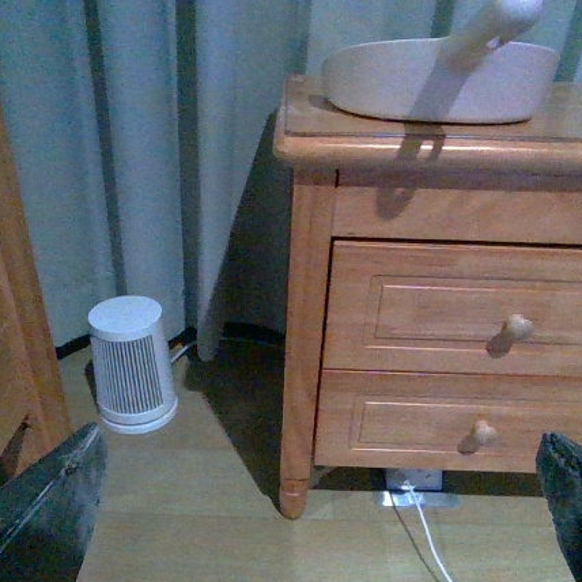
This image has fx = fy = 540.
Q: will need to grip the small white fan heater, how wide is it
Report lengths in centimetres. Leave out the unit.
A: 11.7
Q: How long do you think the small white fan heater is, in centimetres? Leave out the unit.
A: 21.8
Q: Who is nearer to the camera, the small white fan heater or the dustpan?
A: dustpan
